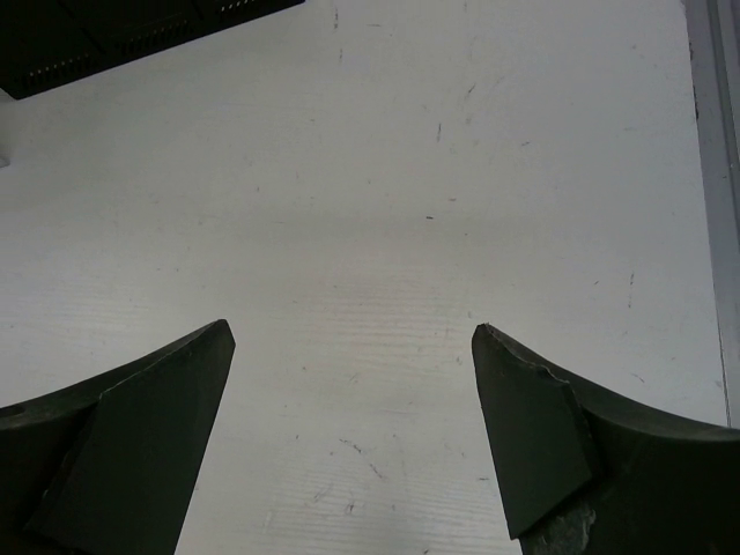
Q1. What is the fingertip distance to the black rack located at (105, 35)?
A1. 13.3 inches

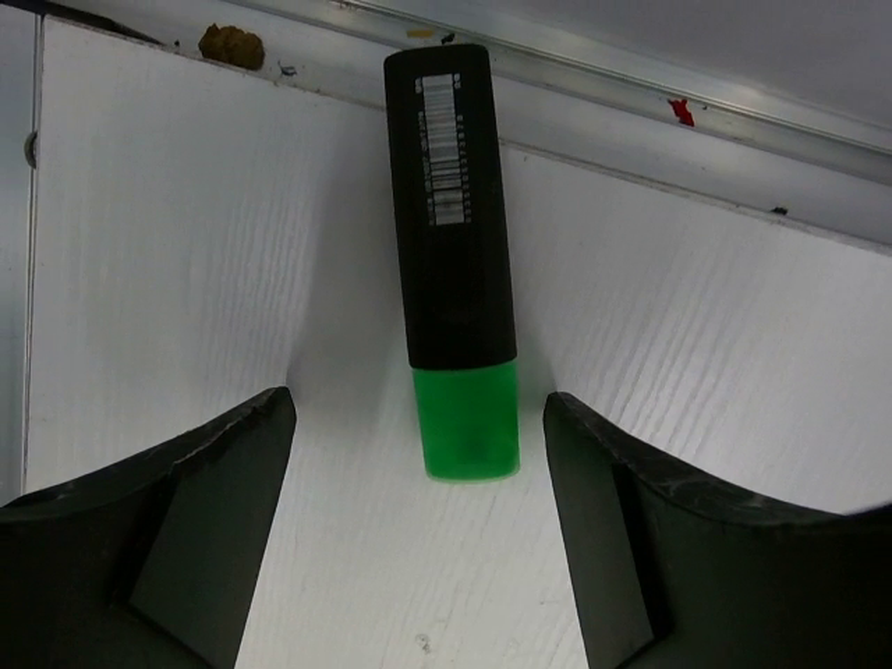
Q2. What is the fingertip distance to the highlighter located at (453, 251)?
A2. 1.8 inches

